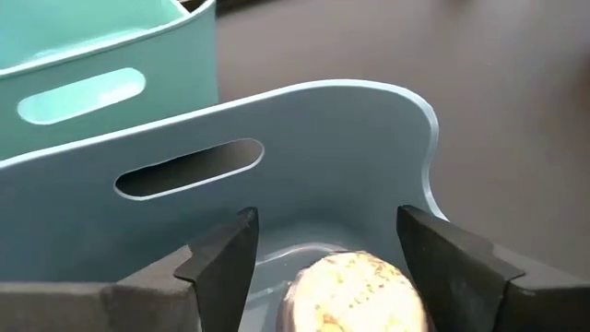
**Would you say the speckled pinkish cork-like lid located at [355, 290] is less than 6 centimetres from the gripper's fingertips? Answer yes or no.**
yes

**For a straight-on approach to the blue-grey tray located at [304, 158], what lateral and vertical repositioning does the gripper need first, in centimetres? Just the number. Positive means right and up.**
[-0.7, 1.8]

**find the forward offset of the blue-grey tray located at [304, 158] from the fingertips along the tool axis
[centimetres] Just the number.**
1.8

